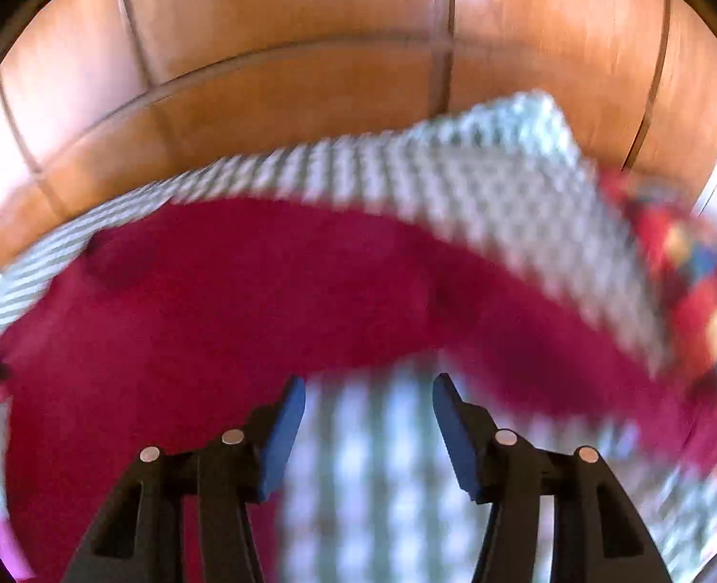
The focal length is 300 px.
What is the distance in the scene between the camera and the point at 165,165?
0.392 m

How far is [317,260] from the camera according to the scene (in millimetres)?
230

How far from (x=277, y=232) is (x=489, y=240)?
18.4cm

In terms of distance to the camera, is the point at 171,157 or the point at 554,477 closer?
the point at 554,477

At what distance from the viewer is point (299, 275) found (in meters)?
0.222

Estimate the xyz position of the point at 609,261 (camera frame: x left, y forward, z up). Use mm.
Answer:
(-246, 216, 34)

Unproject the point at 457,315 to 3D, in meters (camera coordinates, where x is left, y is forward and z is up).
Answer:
(-0.066, 0.194, -0.016)

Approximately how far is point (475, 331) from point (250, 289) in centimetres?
16.4

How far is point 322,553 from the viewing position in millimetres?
115

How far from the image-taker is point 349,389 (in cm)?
17.2

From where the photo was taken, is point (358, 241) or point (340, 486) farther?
point (358, 241)

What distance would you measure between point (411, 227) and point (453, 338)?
0.105 meters

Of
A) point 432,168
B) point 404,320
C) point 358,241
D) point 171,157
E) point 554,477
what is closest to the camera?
point 554,477

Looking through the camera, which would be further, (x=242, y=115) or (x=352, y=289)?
(x=242, y=115)

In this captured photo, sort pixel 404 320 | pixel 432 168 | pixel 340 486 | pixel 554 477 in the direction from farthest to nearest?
pixel 432 168, pixel 404 320, pixel 340 486, pixel 554 477

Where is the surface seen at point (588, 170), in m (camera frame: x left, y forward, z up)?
(-0.319, 0.300, 0.176)

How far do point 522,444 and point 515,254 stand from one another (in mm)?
199

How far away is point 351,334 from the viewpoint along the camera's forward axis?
7.52 inches

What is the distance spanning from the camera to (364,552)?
0.373 ft

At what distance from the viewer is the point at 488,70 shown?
0.943 ft

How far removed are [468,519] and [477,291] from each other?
151 mm

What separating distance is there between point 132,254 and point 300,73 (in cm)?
29.6

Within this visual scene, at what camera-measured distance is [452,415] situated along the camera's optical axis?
0.288ft
